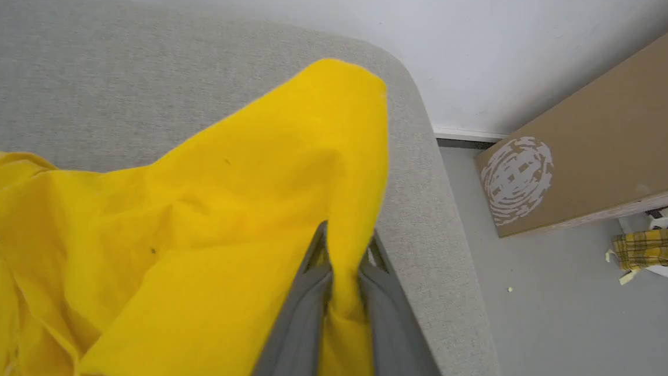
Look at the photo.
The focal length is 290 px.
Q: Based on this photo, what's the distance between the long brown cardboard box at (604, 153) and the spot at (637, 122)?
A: 68 millimeters
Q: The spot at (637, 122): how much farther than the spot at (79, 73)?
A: 221 millimeters
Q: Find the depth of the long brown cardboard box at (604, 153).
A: 484 millimeters
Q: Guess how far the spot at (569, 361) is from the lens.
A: 596 millimeters
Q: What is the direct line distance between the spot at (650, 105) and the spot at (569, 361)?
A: 551 millimeters
